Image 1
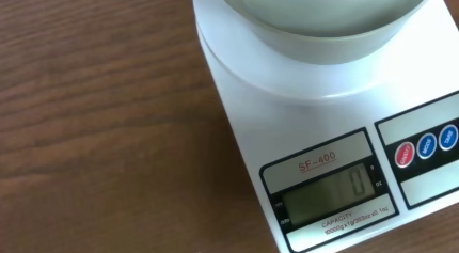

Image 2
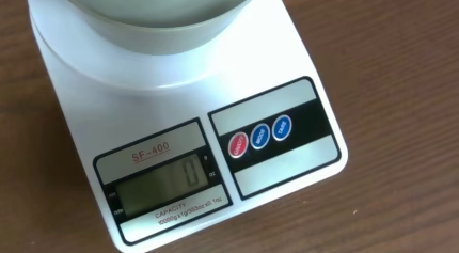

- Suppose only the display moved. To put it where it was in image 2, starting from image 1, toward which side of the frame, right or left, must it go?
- left
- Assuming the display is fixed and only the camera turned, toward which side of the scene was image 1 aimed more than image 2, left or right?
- left
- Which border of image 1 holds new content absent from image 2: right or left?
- left
